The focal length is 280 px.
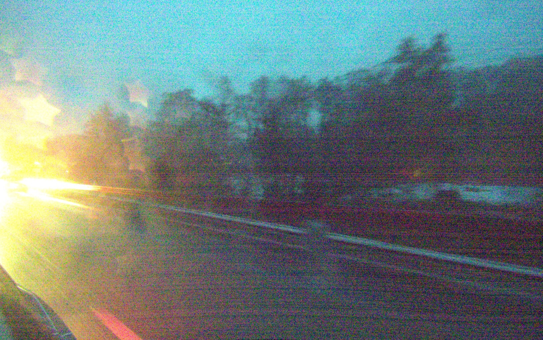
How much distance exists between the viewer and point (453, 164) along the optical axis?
114ft

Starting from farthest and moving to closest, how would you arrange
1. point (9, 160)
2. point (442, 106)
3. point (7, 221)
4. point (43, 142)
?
point (9, 160), point (442, 106), point (43, 142), point (7, 221)

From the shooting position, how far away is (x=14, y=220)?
936 cm

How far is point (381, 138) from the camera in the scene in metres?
38.0

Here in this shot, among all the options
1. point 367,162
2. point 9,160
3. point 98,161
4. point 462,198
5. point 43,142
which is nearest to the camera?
point 43,142

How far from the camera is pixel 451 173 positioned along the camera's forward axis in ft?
130

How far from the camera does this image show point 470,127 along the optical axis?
35.5 meters

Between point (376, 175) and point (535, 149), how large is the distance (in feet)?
55.7

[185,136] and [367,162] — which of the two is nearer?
[367,162]

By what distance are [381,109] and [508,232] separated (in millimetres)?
37268

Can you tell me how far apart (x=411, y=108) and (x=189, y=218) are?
35.5 m

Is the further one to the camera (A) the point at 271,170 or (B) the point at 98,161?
(B) the point at 98,161

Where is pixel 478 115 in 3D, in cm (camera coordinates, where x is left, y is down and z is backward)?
(-2646, -656, -3543)

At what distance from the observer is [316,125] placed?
4845 centimetres

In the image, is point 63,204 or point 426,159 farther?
point 426,159

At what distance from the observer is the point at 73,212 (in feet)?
35.6

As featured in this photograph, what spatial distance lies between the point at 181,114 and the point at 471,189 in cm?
6825

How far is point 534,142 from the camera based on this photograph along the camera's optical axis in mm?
34621

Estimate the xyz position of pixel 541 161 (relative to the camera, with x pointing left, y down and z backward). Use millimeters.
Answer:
(-32374, -818, -33339)

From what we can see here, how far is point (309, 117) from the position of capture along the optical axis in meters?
44.3

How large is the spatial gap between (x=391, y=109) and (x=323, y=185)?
2413 centimetres

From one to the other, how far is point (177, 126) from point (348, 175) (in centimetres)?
3163

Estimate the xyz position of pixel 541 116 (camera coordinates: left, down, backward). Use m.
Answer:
(-32.97, -6.20, -33.96)
